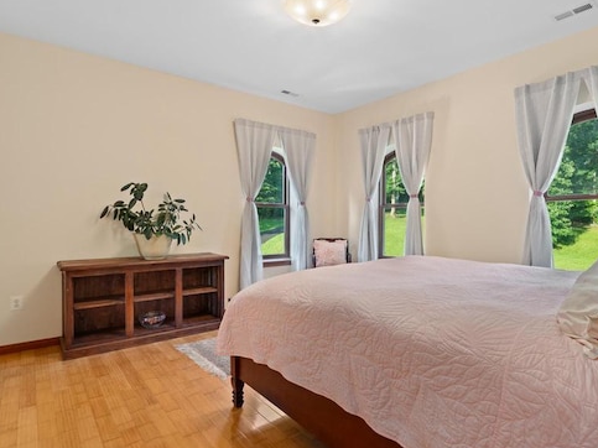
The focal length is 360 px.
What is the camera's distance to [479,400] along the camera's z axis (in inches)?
37.9

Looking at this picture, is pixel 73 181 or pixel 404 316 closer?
pixel 404 316

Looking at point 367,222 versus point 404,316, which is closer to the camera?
point 404,316

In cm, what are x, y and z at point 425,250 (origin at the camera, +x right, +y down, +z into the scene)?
(139, 29, 379)

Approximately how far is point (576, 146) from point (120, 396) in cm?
391

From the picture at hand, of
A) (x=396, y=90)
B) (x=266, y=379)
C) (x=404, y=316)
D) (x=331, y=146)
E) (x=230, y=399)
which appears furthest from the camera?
(x=331, y=146)

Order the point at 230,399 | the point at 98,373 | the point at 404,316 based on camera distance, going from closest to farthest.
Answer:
the point at 404,316 → the point at 230,399 → the point at 98,373

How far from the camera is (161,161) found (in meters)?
3.82

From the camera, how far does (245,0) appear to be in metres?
2.50

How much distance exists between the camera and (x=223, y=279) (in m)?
3.81

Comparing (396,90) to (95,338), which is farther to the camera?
(396,90)

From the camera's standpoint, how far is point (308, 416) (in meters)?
1.65

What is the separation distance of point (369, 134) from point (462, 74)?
1281mm

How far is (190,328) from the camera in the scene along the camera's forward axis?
11.7 ft

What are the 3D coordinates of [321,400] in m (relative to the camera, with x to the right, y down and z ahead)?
(0.10, 0.79, 1.57)

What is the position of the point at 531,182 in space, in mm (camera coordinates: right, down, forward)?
(1993, -353, 2892)

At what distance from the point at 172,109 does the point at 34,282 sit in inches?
80.9

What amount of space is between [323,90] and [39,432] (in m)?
3.82

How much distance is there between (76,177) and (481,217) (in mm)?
3794

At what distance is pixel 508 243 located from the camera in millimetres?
3083

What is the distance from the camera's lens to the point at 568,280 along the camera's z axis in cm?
196

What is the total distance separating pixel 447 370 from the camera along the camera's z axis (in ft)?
3.47

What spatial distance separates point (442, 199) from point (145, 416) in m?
3.16
